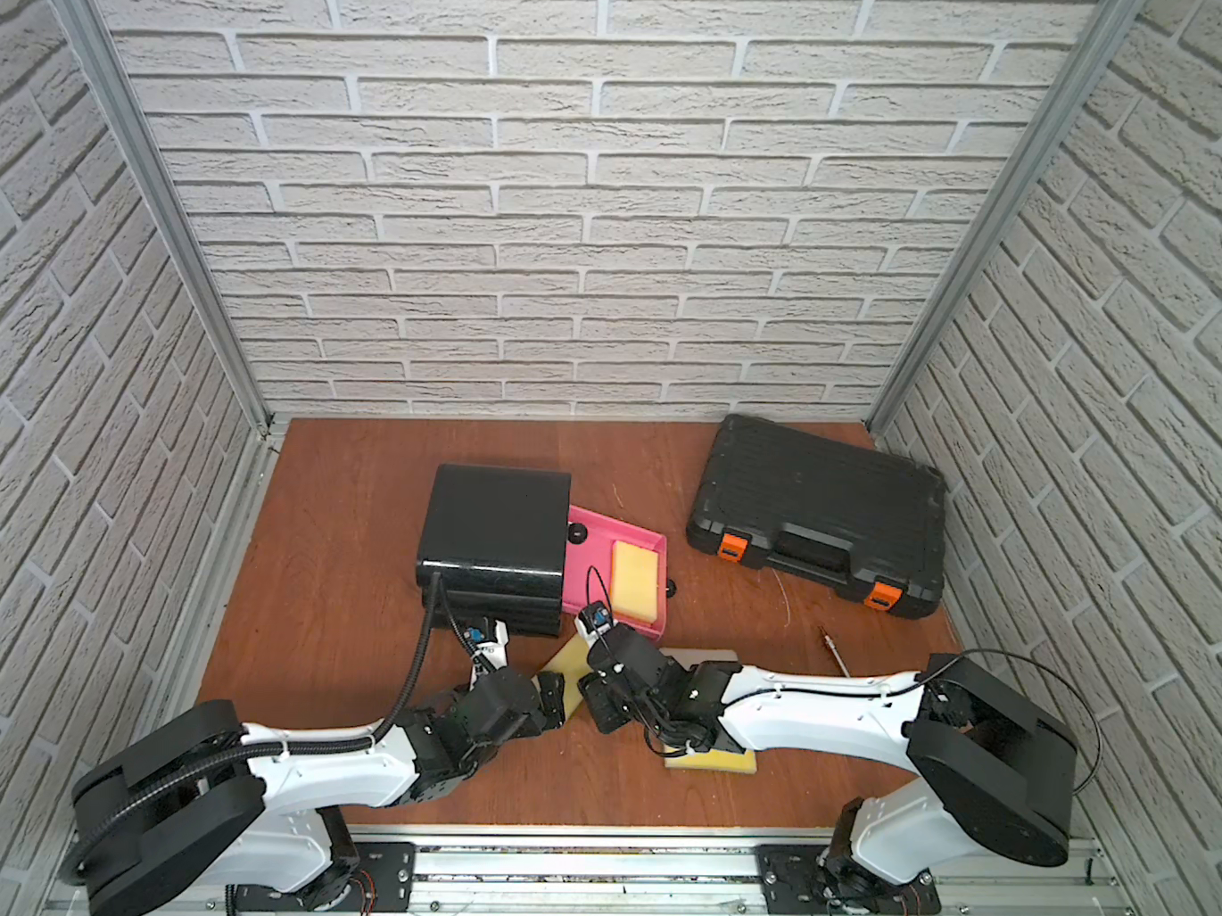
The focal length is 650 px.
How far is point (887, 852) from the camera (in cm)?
60.5
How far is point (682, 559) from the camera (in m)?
1.047
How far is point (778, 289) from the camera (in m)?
1.070
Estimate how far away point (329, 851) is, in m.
0.633
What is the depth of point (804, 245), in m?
1.004
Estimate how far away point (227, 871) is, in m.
0.529
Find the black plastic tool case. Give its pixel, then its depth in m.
(862, 522), 1.000 m
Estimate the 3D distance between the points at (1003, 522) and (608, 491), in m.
0.586
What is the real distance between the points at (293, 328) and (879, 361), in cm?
105.0
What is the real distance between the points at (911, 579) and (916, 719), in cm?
52.7
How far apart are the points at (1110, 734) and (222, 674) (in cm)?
113.5
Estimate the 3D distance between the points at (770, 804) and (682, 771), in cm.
11.3
